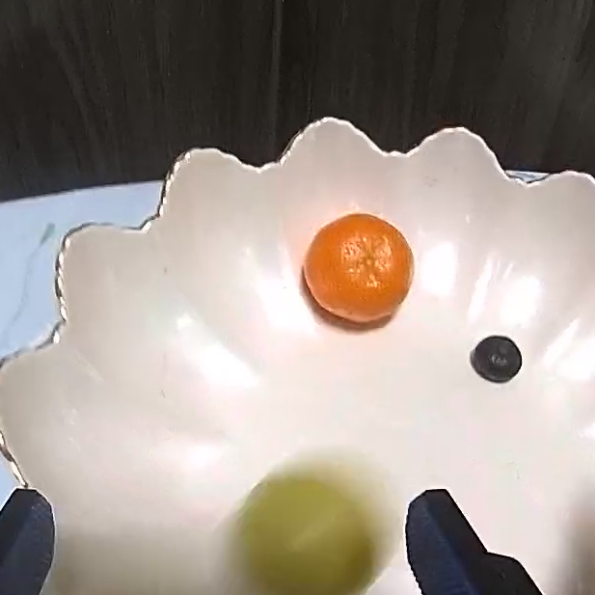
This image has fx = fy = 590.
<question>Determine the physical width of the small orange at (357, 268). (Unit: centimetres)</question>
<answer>4.5 centimetres</answer>
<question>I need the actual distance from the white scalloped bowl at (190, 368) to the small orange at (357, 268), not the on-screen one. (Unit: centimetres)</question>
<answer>7.8 centimetres</answer>
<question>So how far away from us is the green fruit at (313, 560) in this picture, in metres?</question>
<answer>0.168 metres</answer>
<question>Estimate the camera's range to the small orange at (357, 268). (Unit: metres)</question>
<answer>0.234 metres</answer>
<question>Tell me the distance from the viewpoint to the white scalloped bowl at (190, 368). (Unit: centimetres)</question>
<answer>23.3 centimetres</answer>
